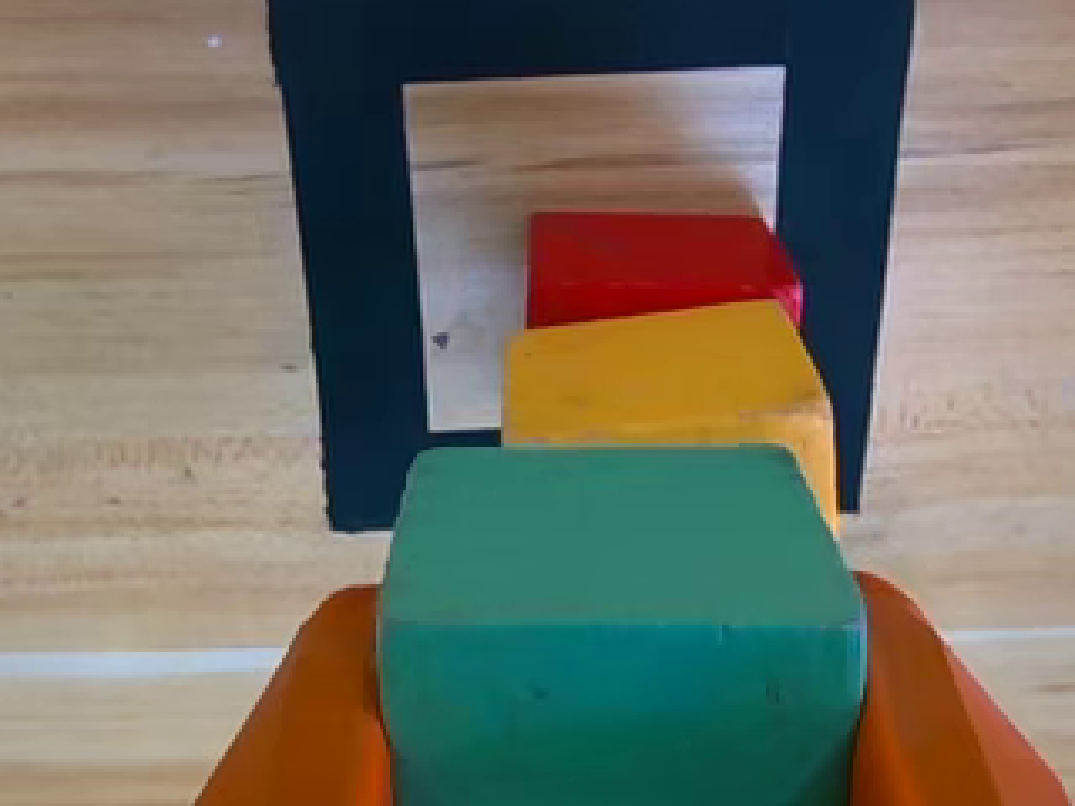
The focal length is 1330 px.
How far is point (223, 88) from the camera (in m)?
0.216
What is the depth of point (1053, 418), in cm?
24.5
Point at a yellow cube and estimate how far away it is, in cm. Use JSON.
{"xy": [720, 374], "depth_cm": 17.0}
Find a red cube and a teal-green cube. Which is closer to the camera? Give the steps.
Red cube: at (603, 266), depth ≈ 20.1 cm
Teal-green cube: at (626, 629), depth ≈ 11.2 cm
Depths: 11.2 < 20.1
Closer to the camera: teal-green cube
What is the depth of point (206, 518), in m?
0.256
